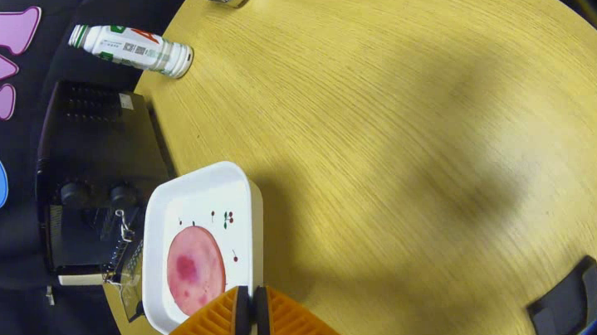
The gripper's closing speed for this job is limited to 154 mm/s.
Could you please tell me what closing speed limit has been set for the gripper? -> 154 mm/s
What is the depth value of the light wooden table at 382,118 (metres)? A rough figure will do. Format: JSON -> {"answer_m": 0.19}
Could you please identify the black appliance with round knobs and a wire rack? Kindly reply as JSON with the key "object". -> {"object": "toaster oven"}
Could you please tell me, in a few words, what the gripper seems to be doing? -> Handling a white dish
Find how much deeper the black toaster oven at 95,152 is than the spot at 338,171 in this image. I need it in metres. A rough figure will do. Format: JSON -> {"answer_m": 0.05}
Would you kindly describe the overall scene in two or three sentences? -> An orange gripper is at the edge of a white dish with a round pinkish-red patch and small cherry designs. The dish is by a black toaster oven on a light wooden table, with a white bottle lying or standing nearby. A dark backdrop with a few pink and blue shapes is visible along one side.
